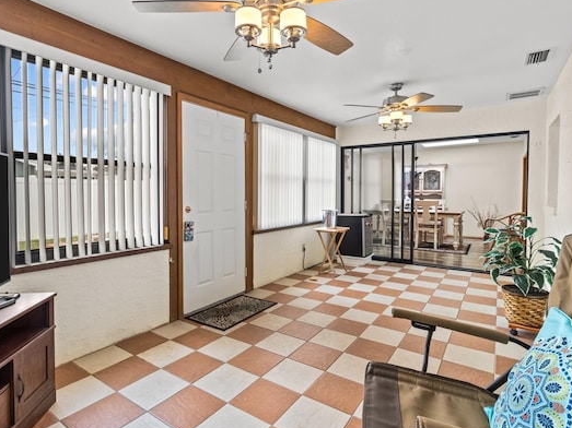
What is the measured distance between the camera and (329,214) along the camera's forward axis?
5288 millimetres

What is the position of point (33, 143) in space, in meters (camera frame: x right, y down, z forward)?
(-1.75, -0.49, 2.16)

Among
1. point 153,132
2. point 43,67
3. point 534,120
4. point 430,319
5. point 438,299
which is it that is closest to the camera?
point 430,319

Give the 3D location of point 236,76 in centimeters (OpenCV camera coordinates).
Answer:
(-56, -154, 363)

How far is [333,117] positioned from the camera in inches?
222

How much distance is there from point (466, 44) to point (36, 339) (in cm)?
388

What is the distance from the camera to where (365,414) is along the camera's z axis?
129cm

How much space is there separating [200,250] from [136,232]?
31.3 inches

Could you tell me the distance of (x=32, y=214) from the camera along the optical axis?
85.2 inches

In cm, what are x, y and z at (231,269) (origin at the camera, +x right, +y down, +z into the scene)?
(-67, 67, 391)

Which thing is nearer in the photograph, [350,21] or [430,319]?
[430,319]

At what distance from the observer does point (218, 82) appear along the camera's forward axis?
11.9ft

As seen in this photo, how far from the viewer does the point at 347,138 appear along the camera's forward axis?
6462 millimetres

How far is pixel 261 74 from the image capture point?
3611 mm

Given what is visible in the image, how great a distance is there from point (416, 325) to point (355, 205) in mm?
5080

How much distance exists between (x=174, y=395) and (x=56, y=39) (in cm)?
258

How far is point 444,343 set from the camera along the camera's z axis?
2844 millimetres

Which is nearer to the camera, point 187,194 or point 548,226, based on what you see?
point 187,194

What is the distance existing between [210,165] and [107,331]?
188cm

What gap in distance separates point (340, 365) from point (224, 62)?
2.93 m

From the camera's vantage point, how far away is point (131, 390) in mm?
2058

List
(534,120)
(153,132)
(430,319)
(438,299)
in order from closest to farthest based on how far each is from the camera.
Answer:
1. (430,319)
2. (153,132)
3. (438,299)
4. (534,120)

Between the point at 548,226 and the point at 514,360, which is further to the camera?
the point at 548,226
